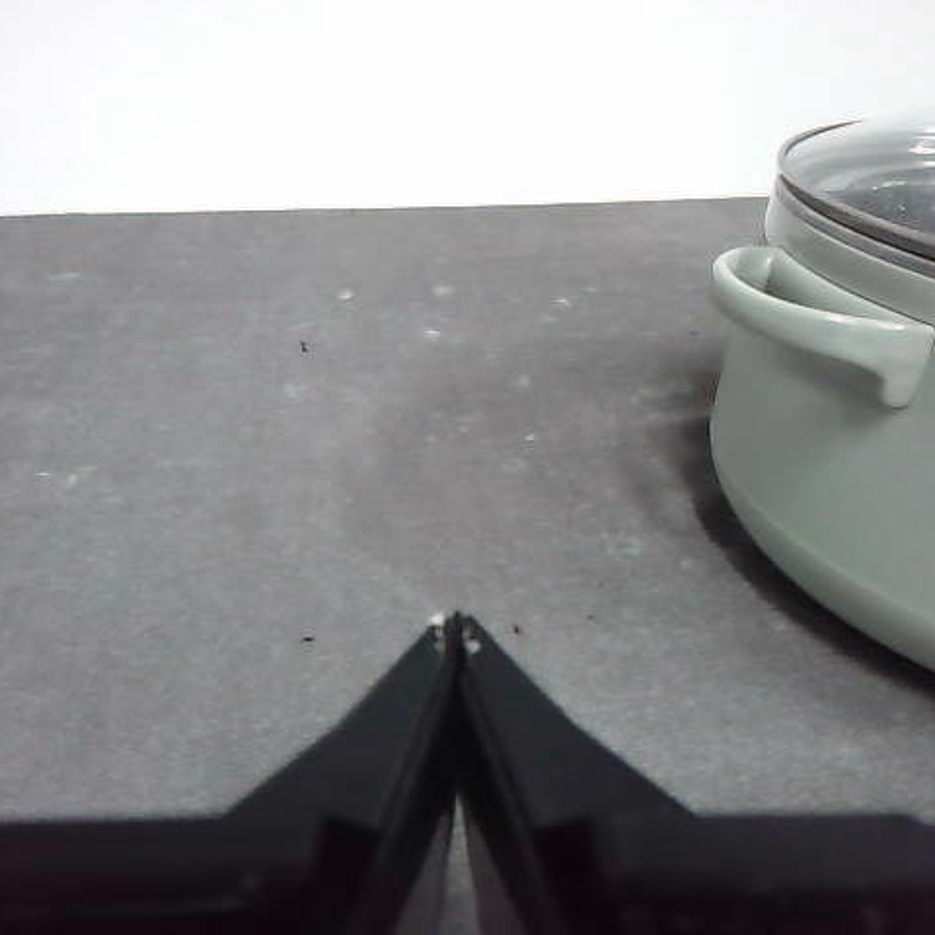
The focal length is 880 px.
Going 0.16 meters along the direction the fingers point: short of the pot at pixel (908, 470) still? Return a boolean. false
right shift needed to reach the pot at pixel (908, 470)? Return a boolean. true
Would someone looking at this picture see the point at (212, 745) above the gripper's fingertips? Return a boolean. false
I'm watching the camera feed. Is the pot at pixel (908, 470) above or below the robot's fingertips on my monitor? above
